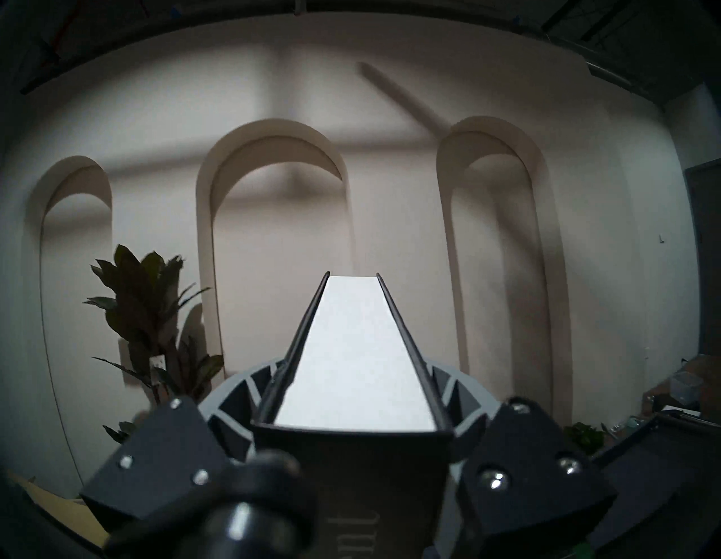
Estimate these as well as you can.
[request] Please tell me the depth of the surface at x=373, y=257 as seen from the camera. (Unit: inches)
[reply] 55.9 inches
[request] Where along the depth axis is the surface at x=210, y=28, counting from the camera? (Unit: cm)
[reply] 137.4 centimeters
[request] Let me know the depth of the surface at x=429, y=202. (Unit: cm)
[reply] 147.3 centimeters
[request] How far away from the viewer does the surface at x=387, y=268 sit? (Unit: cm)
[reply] 142.7 centimeters
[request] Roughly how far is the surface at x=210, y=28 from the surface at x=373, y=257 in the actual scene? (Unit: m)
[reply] 1.766 meters
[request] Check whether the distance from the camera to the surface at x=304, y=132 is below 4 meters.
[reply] yes
